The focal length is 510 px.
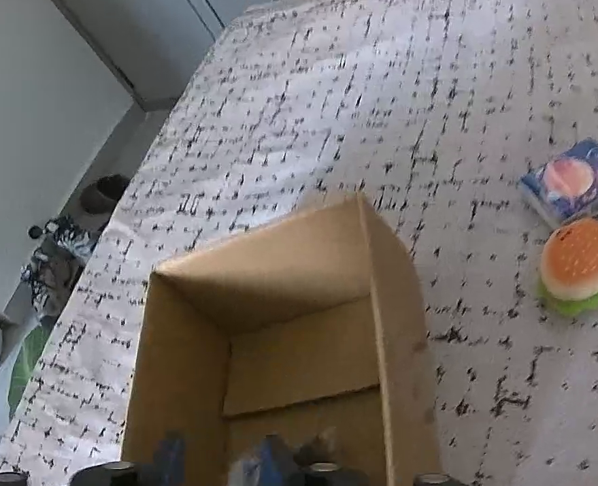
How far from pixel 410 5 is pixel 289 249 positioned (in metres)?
0.431

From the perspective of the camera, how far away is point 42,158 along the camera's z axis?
4.685ft

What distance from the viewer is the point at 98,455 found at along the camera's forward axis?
0.369m

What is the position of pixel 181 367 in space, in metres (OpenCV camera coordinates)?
(-0.077, 0.081, 0.322)

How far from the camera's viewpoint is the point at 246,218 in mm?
462

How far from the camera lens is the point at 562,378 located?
259mm

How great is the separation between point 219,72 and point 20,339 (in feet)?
3.436

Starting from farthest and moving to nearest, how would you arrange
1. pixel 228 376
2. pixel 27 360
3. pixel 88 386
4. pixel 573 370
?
pixel 27 360
pixel 88 386
pixel 228 376
pixel 573 370

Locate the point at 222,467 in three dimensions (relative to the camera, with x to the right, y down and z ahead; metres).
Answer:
(-0.049, 0.151, 0.317)

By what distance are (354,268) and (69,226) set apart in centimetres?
120.6

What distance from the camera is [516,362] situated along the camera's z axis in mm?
278

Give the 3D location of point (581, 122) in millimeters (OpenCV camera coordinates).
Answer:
(230, -104, 360)

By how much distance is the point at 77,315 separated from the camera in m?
0.472

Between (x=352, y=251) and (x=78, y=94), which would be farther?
(x=78, y=94)

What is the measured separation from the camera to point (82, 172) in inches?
61.55

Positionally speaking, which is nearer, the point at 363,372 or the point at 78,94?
the point at 363,372

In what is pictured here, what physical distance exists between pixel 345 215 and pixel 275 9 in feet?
1.820

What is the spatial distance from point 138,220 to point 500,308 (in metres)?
0.380

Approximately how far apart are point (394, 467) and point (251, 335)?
210mm

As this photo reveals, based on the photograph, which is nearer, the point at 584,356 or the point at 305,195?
the point at 584,356

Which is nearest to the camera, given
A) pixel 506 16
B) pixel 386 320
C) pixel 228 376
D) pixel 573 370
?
pixel 386 320

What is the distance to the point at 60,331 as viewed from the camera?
0.469 meters

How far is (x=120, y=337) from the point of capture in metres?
0.442
